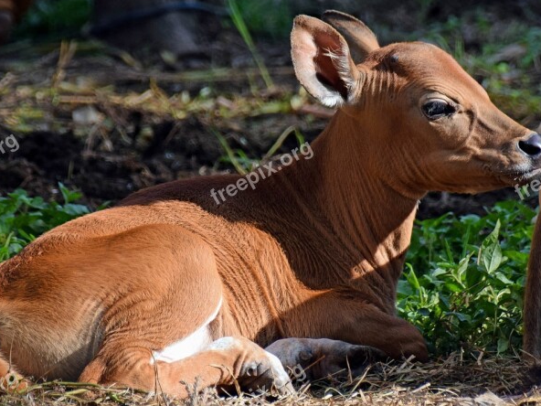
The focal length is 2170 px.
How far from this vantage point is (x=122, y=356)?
27.4 feet

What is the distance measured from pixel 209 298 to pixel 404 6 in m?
14.7

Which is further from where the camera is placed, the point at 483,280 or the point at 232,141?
the point at 232,141

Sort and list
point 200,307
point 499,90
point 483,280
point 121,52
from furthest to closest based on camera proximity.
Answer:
point 121,52 > point 499,90 > point 483,280 > point 200,307

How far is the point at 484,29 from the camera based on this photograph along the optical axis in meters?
21.1

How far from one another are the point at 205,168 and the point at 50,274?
5880 mm

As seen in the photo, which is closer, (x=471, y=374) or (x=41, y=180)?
(x=471, y=374)

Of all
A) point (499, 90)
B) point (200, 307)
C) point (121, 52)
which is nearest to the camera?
point (200, 307)

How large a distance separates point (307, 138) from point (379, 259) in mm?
5259

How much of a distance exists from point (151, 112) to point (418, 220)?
4.34 m

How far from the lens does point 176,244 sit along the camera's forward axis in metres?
9.01

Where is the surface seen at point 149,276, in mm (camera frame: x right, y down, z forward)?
(-486, 295, 8691)

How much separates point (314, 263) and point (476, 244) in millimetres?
2249

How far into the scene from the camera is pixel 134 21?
20.6 meters

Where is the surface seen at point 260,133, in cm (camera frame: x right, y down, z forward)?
(-7, -51, 1591)

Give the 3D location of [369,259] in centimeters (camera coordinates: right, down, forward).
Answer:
(46, 26, 1015)

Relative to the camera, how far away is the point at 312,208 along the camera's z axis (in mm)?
10327

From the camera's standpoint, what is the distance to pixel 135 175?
14161 mm

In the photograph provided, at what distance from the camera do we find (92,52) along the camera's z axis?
2054cm

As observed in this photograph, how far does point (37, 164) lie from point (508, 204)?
3.49m

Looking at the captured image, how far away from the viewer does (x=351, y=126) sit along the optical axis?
10.1 metres

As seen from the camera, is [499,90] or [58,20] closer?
[499,90]

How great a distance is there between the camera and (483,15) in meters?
22.3
